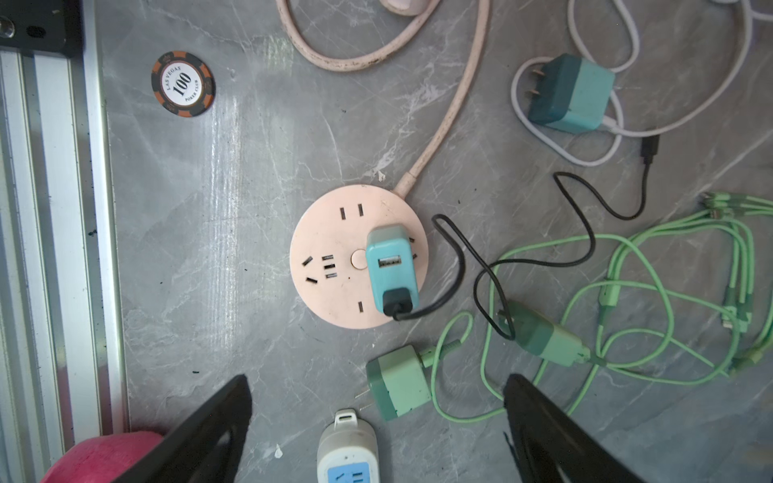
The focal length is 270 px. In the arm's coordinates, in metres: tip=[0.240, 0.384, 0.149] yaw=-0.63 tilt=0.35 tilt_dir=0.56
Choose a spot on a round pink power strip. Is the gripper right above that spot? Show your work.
Round pink power strip: pixel (334, 259)
Spot straight below the gripper: (361, 288)
Error right in the image ≈ -0.020 m
Error up in the image ≈ 0.020 m
Image right, in the arm's axes = (cos(yaw), sin(yaw)) = (cos(-0.63), sin(-0.63)) = (0.808, -0.589)
Image up, in the arm's axes = (-sin(yaw), cos(yaw)) = (0.589, 0.808)
Move = error right * image right + error up * image up = -0.020 * (0.808, -0.589) + 0.020 * (0.589, 0.808) = (-0.004, 0.028) m
Goal = tip + move = (0.240, 0.384) + (-0.004, 0.028) = (0.236, 0.412) m
Distance to move = sqrt((-0.004)^2 + 0.028^2) = 0.028 m
Lined up (within 0.02 m)? 0.028 >= 0.02, so no
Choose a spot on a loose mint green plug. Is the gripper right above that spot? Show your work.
Loose mint green plug: pixel (399, 386)
Spot straight below the gripper: (361, 288)
Error right in the image ≈ 0.031 m
Error up in the image ≈ -0.079 m
Image right, in the arm's axes = (cos(yaw), sin(yaw)) = (cos(-0.63), sin(-0.63)) = (0.808, -0.589)
Image up, in the arm's axes = (-sin(yaw), cos(yaw)) = (0.589, 0.808)
Move = error right * image right + error up * image up = 0.031 * (0.808, -0.589) + (-0.079) * (0.589, 0.808) = (-0.021, -0.082) m
Goal = tip + move = (0.240, 0.384) + (-0.021, -0.082) = (0.219, 0.302) m
Distance to move = sqrt((-0.021)^2 + (-0.082)^2) = 0.085 m
Lined up (within 0.02 m)? 0.085 >= 0.02, so no
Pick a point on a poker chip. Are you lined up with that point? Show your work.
Poker chip: pixel (182, 83)
Spot straight below the gripper: (361, 288)
Error right in the image ≈ -0.122 m
Error up in the image ≈ 0.134 m
Image right, in the arm's axes = (cos(yaw), sin(yaw)) = (cos(-0.63), sin(-0.63)) = (0.808, -0.589)
Image up, in the arm's axes = (-sin(yaw), cos(yaw)) = (0.589, 0.808)
Move = error right * image right + error up * image up = -0.122 * (0.808, -0.589) + 0.134 * (0.589, 0.808) = (-0.020, 0.180) m
Goal = tip + move = (0.240, 0.384) + (-0.020, 0.180) = (0.220, 0.564) m
Distance to move = sqrt((-0.020)^2 + 0.180^2) = 0.181 m
Lined up (within 0.02 m)? 0.181 >= 0.02, so no
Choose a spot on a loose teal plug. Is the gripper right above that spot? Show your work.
Loose teal plug: pixel (572, 96)
Spot straight below the gripper: (361, 288)
Error right in the image ≈ 0.151 m
Error up in the image ≈ 0.129 m
Image right, in the arm's axes = (cos(yaw), sin(yaw)) = (cos(-0.63), sin(-0.63)) = (0.808, -0.589)
Image up, in the arm's axes = (-sin(yaw), cos(yaw)) = (0.589, 0.808)
Move = error right * image right + error up * image up = 0.151 * (0.808, -0.589) + 0.129 * (0.589, 0.808) = (0.198, 0.015) m
Goal = tip + move = (0.240, 0.384) + (0.198, 0.015) = (0.438, 0.399) m
Distance to move = sqrt(0.198^2 + 0.015^2) = 0.199 m
Lined up (within 0.02 m)? 0.199 >= 0.02, so no
